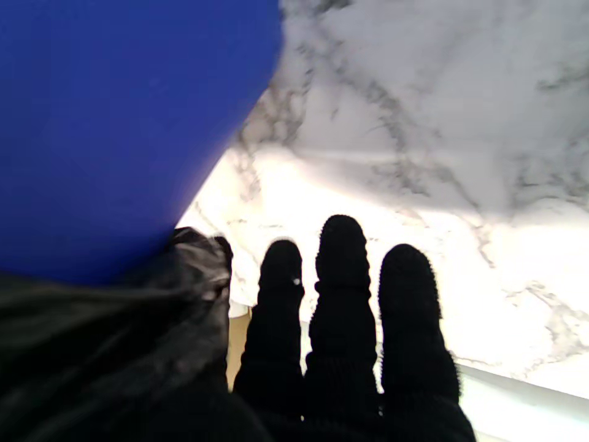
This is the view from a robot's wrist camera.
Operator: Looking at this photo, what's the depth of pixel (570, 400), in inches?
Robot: approx. 14.5 inches
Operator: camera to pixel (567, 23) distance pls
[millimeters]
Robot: approx. 118 millimeters
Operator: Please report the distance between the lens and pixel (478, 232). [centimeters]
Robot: approx. 18.9 centimeters
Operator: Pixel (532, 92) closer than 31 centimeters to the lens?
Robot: yes
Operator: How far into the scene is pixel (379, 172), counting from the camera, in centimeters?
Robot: approx. 18.4 centimeters
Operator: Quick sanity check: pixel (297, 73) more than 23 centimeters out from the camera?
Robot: no
